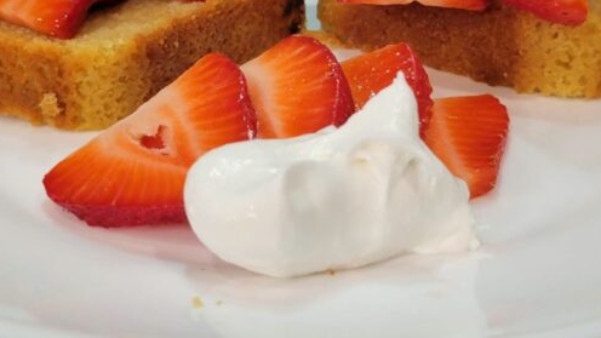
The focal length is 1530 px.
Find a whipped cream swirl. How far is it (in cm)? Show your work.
Pixel: (330, 195)
Edge pixels: (187, 210), (463, 183)
Span in pixels = √((463 − 187)² + (210 − 183)²) = 277 px
True span ≈ 5.4 cm
Distance = focal length × true span / span in pixels = 1530 × 5.4 / 277 = 29.8 cm
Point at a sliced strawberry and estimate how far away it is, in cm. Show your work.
Pixel: (155, 148)
Edge pixels: (70, 211), (242, 80)
Span in pixels = √((242 − 70)² + (211 − 80)²) = 216 px
True span ≈ 4.6 cm
Distance = focal length × true span / span in pixels = 1530 × 4.6 / 216 = 32.6 cm
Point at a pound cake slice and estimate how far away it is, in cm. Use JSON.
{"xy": [76, 64], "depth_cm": 36.3}
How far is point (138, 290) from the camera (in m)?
0.292
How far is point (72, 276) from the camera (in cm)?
29.6
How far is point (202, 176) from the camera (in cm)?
29.7
